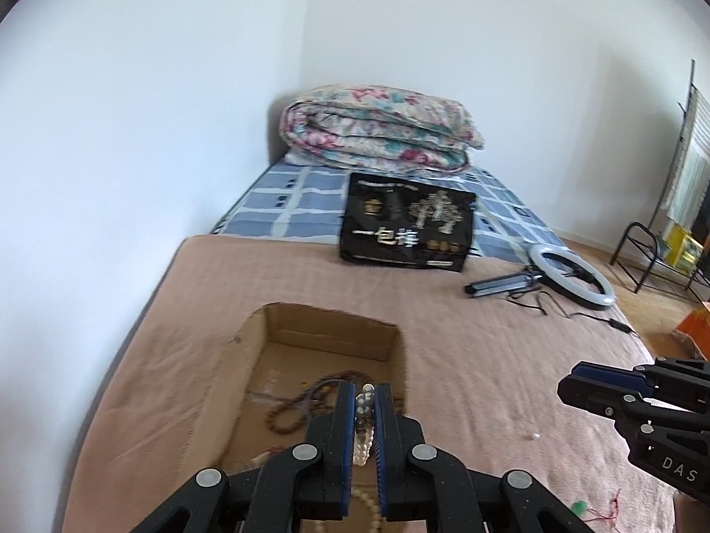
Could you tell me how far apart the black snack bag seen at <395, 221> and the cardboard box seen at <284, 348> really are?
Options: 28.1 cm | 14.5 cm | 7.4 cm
28.1 cm
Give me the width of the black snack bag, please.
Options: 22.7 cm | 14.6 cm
14.6 cm
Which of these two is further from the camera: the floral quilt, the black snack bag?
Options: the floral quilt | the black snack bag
the floral quilt
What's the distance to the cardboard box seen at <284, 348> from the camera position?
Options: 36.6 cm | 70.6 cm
36.6 cm
